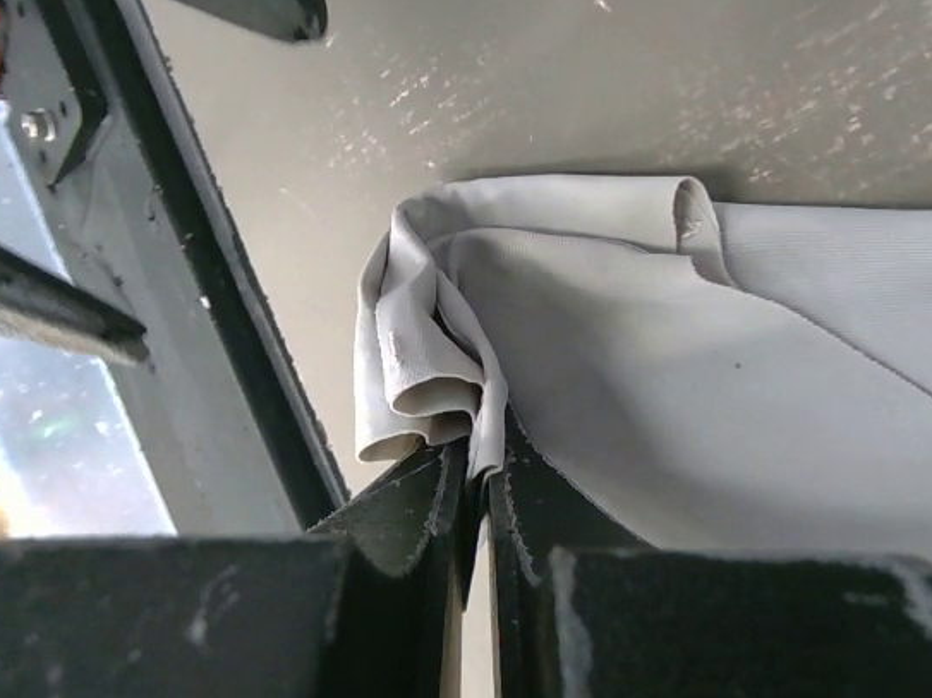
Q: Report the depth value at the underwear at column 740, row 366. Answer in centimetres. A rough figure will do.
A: 11 cm from the camera.
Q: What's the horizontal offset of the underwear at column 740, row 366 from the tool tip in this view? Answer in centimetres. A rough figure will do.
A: From here, 4 cm to the right.
